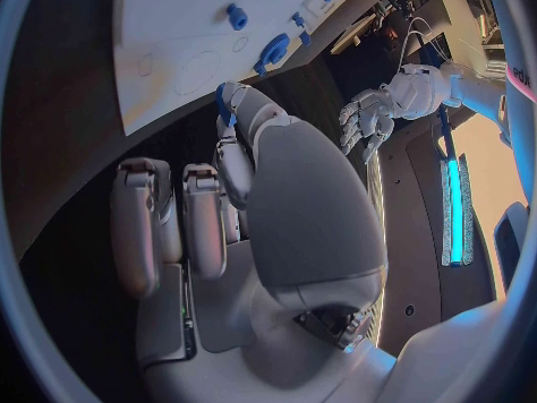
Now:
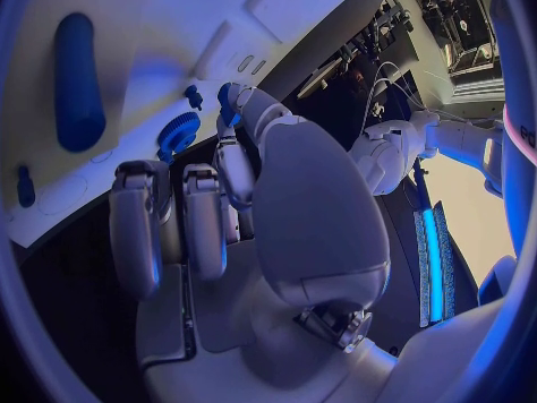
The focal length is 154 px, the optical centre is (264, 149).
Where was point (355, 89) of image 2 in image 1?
[388, 48]
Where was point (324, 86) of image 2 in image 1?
[357, 43]
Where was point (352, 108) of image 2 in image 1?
[385, 66]
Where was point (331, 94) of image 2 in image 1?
[364, 52]
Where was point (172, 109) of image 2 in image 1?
[282, 25]
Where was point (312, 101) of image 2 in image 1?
[344, 57]
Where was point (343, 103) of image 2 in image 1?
[376, 61]
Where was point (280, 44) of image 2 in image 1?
out of view
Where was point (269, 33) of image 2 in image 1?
out of view
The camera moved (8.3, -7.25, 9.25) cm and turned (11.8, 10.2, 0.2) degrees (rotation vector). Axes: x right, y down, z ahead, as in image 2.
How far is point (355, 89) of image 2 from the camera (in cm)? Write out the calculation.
Match in image 1: (388, 48)
Lens distortion: too large to triangulate
Estimated depth: about 187.1 cm
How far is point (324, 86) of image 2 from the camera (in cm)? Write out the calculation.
Match in image 1: (357, 43)
Lens distortion: too large to triangulate
Estimated depth: about 199.8 cm
